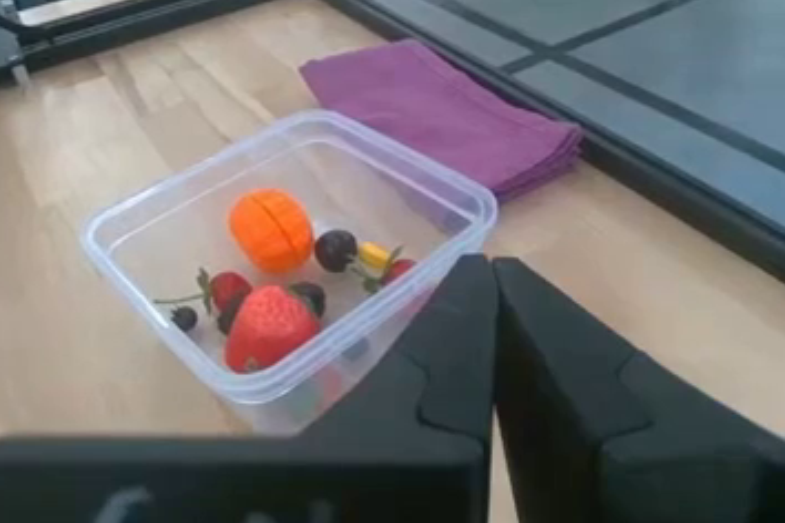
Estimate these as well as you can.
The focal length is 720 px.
How much is the width of the orange ball at (269, 224) in inches? Answer: 1.6
the red strawberry at (276, 324) or the container at (373, 189) nearer to camera Answer: red strawberry
Depth of the orange ball at (269, 224) from the viewer in inches? Answer: 16.2
Find the distance between the purple cloth at (389, 83) and the camera. (Unit: inches) Answer: 23.5
